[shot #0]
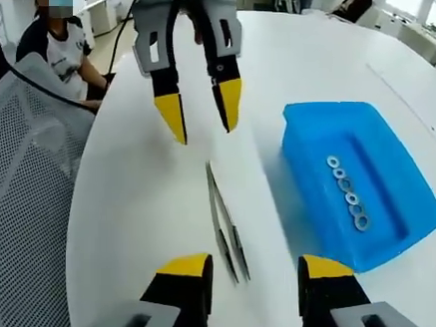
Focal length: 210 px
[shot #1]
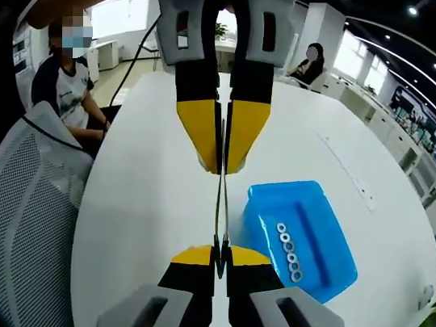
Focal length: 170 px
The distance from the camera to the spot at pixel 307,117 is 20.7 inches.
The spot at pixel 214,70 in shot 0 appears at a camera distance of 6.5 inches.
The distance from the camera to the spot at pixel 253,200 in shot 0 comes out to 7.7 inches.
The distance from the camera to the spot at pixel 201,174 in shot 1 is 11.0 inches.
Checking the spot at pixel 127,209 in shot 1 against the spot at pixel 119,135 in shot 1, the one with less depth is the spot at pixel 127,209 in shot 1.
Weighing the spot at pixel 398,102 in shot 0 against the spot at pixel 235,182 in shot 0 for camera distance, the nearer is the spot at pixel 235,182 in shot 0.
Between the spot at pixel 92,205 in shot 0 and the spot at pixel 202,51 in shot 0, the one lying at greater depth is the spot at pixel 202,51 in shot 0.
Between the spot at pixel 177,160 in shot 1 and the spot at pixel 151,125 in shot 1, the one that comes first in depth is the spot at pixel 177,160 in shot 1.
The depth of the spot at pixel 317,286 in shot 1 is 6.4 inches.
